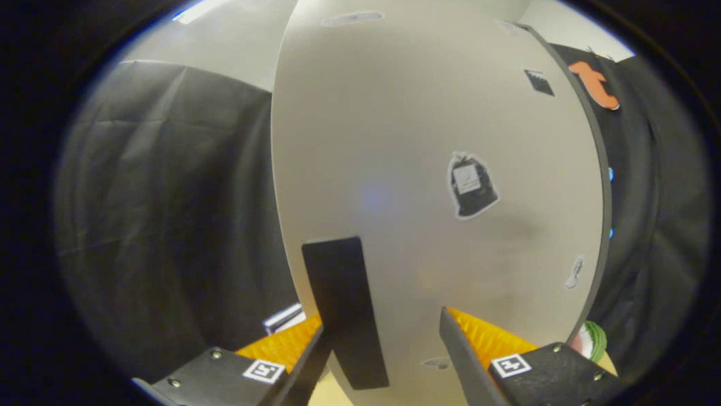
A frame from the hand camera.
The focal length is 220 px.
(1) Compute the depth of the spot at <233, 202> in camera coordinates.
Solution: 737 millimeters
(2) Compute the depth of the spot at <265, 202> in camera coordinates.
Solution: 858 millimeters
(3) Compute the depth of the spot at <246, 202> in camera coordinates.
Solution: 786 millimeters
(4) Compute the depth of the spot at <239, 192> in camera coordinates.
Solution: 766 millimeters
